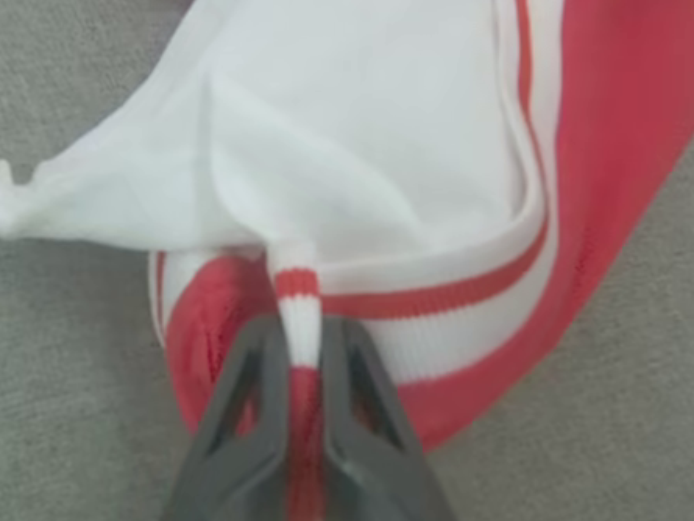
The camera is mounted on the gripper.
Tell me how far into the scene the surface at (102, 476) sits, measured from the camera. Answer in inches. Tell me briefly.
I'd say 5.2 in.
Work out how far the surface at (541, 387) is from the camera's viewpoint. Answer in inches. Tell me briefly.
Somewhere near 7.0 in.
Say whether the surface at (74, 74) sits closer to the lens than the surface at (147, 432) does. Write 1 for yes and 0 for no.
0
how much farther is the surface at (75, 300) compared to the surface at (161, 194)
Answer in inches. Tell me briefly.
Roughly 1.0 in farther from the camera.
